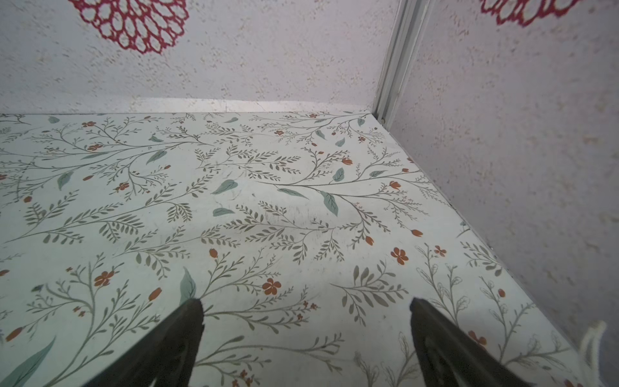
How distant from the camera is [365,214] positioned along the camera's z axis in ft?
0.828

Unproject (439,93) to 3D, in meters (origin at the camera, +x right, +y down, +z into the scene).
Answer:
(0.219, -0.147, 0.358)

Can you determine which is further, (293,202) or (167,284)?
(293,202)

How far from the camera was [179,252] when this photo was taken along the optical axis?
20.0 centimetres

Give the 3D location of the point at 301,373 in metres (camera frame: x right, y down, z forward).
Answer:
(-0.004, 0.118, 0.146)

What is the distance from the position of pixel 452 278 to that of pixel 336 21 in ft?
1.375

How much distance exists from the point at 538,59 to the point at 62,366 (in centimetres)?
48.0

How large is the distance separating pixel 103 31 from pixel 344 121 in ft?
1.381

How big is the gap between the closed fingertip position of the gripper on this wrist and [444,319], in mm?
54

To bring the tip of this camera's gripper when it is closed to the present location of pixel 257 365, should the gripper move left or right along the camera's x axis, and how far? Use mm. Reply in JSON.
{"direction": "left", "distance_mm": 33}

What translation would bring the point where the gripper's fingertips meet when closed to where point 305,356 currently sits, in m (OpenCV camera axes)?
(-0.001, 0.061, 0.058)

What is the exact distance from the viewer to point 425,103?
38.8 centimetres

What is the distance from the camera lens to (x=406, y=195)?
0.280 meters

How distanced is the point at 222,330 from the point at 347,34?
46.9cm

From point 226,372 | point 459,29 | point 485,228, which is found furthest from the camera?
point 459,29

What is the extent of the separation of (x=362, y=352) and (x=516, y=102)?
0.307 metres

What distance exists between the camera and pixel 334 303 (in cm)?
18.0

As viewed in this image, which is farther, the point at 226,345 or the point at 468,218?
the point at 468,218

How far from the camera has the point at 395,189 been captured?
0.942ft

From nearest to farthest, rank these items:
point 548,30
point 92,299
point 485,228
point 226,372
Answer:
point 226,372 → point 92,299 → point 548,30 → point 485,228

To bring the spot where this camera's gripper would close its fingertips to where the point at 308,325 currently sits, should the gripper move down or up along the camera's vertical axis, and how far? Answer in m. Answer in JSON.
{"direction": "down", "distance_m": 0.049}

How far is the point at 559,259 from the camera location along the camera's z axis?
0.222 m

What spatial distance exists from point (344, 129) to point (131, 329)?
366mm

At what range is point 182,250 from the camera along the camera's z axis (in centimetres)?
20.1

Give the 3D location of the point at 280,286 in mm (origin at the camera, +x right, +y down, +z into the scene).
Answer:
(-24, 79, 186)

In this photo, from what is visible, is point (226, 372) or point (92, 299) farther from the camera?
point (92, 299)

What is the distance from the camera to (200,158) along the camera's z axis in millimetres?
301
